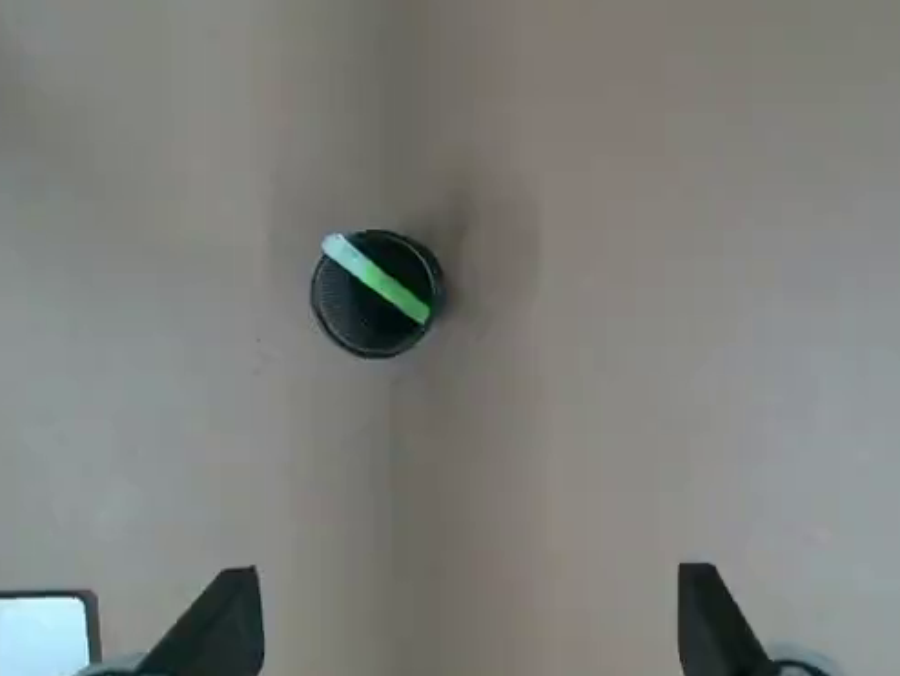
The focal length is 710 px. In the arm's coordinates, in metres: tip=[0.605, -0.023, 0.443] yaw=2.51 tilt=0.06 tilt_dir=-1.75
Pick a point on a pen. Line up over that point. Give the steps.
Pen: pixel (378, 276)
Going straight down, the gripper lands at: (519, 352)
Gap right in the image ≈ -0.099 m
Gap up in the image ≈ 0.064 m
Image right, in the arm's axes = (cos(yaw), sin(yaw)) = (cos(2.51), sin(2.51)) = (-0.807, 0.590)
Image up, in the arm's axes = (-sin(yaw), cos(yaw)) = (-0.590, -0.807)
Move = gap right × image right + gap up × image up = -0.099 × (-0.807, 0.590) + 0.064 × (-0.590, -0.807) = (0.042, -0.110) m
Target = tip + move = (0.605, -0.023) + (0.042, -0.110) = (0.647, -0.133) m
Distance to move = √(0.042² + (-0.110)²) = 0.118 m
Lined up before the move (within 0.02 m)? 0.118 ≥ 0.02, so no
